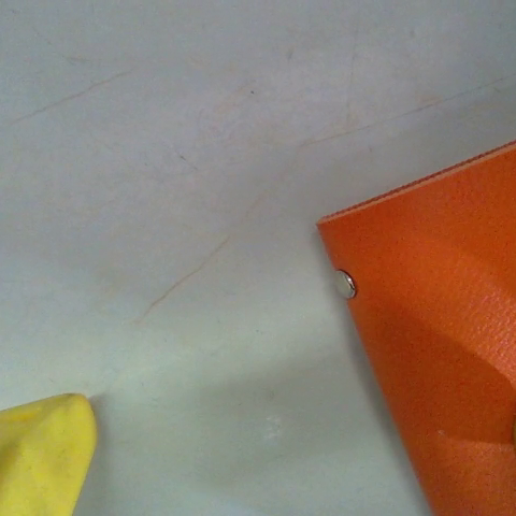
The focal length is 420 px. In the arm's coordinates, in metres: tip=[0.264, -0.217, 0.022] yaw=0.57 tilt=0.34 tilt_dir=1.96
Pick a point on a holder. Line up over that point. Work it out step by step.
Holder: at (490, 312)
Spot straight below the gripper: (302, 401)
Gap right in the picture ≈ 0.038 m
Gap up in the picture ≈ 0.023 m
Picture right, in the arm's axes = (cos(yaw), sin(yaw)) = (cos(0.57), sin(0.57)) = (0.842, 0.540)
Picture up, in the arm's axes = (-sin(yaw), cos(yaw)) = (-0.540, 0.842)
Move = gap right × picture right + gap up × picture up = 0.038 × (0.842, 0.540) + 0.023 × (-0.540, 0.842) = (0.020, 0.040) m
Target = tip + move = (0.264, -0.217) + (0.020, 0.040) = (0.284, -0.177) m
Distance to move = √(0.020² + 0.040²) = 0.045 m
Already lined up (within 0.02 m)? 0.045 ≥ 0.02, so no
